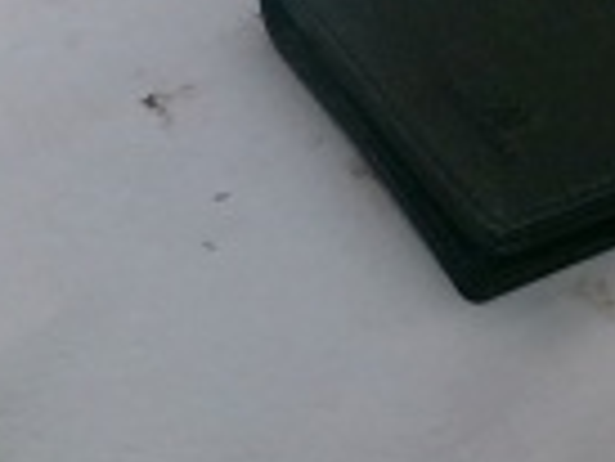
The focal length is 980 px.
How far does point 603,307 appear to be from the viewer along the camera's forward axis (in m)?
0.19

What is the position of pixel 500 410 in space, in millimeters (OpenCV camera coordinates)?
(33, 30, 173)

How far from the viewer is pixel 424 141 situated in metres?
0.19

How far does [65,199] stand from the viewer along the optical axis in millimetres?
199

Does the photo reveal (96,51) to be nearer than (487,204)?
No

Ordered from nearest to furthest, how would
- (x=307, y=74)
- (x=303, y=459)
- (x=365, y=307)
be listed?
(x=303, y=459), (x=365, y=307), (x=307, y=74)

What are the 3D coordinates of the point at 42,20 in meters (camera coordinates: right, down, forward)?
(-0.066, -0.053, 0.237)

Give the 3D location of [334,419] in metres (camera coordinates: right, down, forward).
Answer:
(0.004, 0.031, 0.170)

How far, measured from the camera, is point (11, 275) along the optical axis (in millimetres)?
185

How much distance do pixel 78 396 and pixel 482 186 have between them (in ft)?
0.27

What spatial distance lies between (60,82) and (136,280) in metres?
0.06

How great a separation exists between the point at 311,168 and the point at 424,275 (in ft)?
0.12

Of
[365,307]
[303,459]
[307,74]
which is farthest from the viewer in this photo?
[307,74]

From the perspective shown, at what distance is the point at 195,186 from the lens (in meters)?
0.20

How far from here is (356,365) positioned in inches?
6.96

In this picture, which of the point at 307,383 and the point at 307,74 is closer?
the point at 307,383

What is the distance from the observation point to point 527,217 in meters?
0.18

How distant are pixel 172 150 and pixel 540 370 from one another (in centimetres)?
8.7

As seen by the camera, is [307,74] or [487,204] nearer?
[487,204]

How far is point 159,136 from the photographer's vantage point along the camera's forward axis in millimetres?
212

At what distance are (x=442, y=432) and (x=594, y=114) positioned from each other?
0.07m

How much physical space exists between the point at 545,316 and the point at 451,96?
0.05 m

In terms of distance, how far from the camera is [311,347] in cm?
17.9
